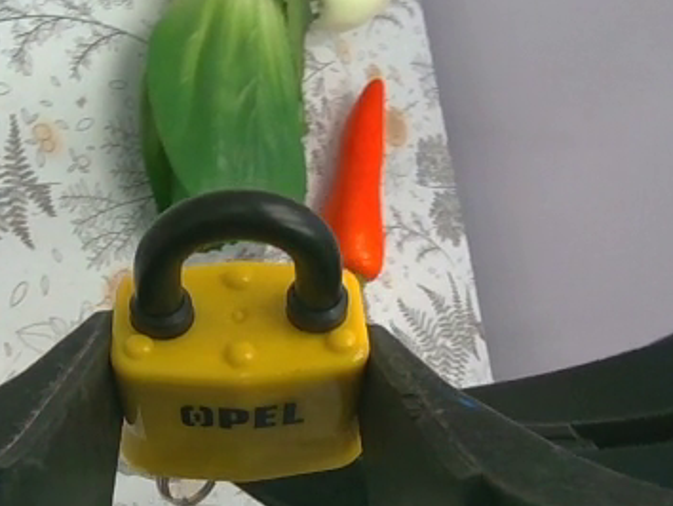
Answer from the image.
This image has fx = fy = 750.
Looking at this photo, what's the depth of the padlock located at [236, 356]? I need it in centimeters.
12.2 centimeters
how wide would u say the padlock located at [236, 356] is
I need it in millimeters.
43 millimeters
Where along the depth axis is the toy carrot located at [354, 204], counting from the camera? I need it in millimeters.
450 millimeters
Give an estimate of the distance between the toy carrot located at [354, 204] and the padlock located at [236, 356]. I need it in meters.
0.337 meters
